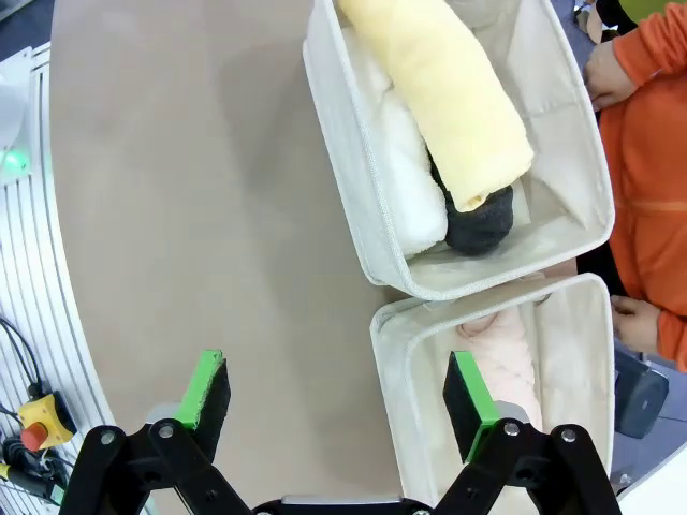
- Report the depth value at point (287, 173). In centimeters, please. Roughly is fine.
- Roughly 38cm.
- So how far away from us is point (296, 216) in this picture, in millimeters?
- Roughly 386mm.
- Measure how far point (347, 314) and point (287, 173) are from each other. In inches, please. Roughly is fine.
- Roughly 6in.
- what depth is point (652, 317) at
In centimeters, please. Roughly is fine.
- Roughly 43cm.
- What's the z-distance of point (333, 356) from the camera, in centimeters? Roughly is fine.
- Roughly 41cm.
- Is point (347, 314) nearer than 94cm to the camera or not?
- Yes.
